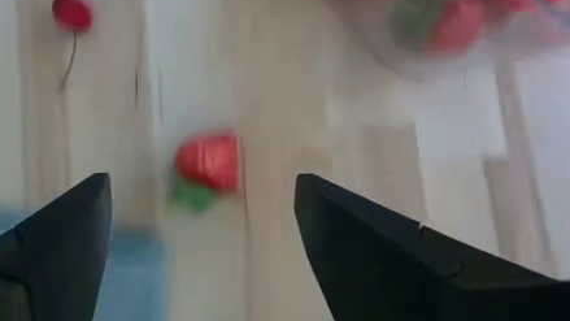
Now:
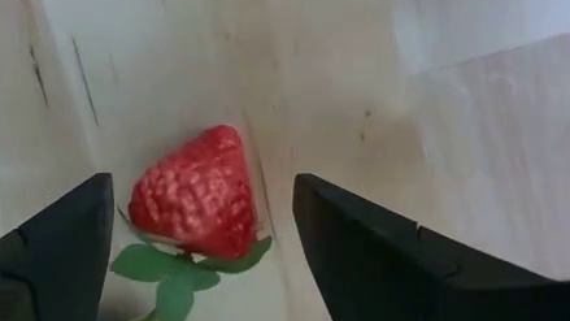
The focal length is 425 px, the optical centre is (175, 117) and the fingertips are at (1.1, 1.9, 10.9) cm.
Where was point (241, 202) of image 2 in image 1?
[231, 168]
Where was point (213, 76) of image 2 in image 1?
[226, 106]
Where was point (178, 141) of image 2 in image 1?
[201, 135]
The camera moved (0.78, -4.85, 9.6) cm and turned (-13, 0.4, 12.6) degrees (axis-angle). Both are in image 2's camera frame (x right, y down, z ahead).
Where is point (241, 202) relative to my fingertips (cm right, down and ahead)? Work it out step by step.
Same point in image 1: (231, 168)
Lens distortion: small
Without the rotation = (231, 168) rotated by (13, -0.4, -12.6) degrees = (227, 59)
Parallax in y = 59 − 202 = -143 px
Pixels from centre = 59 − 117 = -58 px
Depth = (focal length × move down − pixels from centre × move ahead) / parallax = (425 × (-4.85) − (-58) × 9.6) / (-143) = (-2061.25 − (-556.8)) / (-143) = -1504.45 / (-143) = 10.5 cm
Right of the camera = (x − centre x) × depth / focal length = (241 − 175) × 10.5 / 425 = 1.6 cm
Down from the camera = (y − centre y) × depth / focal length = (202 − 117) × 10.5 / 425 = 2.1 cm
From the fingertips = (right, down, depth) − fingertips = (1.6, 2.1, 10.5) − (1.1, 1.9, 10.9) = (0.5, 0.2, -0.4) cm
Between the fingers? yes
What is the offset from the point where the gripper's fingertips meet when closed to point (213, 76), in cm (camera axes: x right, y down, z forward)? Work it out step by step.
Same point in image 1: (226, 106)
Lens distortion: small
Without the rotation = (226, 106) rotated by (13, -0.4, -12.6) degrees = (210, -3)
Parallax in y = -3 − 76 = -79 px
Pixels from centre = -3 − 117 = -120 px
Depth = (focal length × move down − pixels from centre × move ahead) / parallax = (425 × (-4.85) − (-120) × 9.6) / (-79) = (-2061.25 − (-1152)) / (-79) = -909.25 / (-79) = 11.5 cm
Right of the camera = (x − centre x) × depth / focal length = (213 − 175) × 11.5 / 425 = 1.0 cm
Down from the camera = (y − centre y) × depth / focal length = (76 − 117) × 11.5 / 425 = -1.1 cm
From the fingertips = (right, down, depth) − fingertips = (1.0, -1.1, 11.5) − (1.1, 1.9, 10.9) = (-0.1, -3.0, 0.6) cm
Between the fingers? no
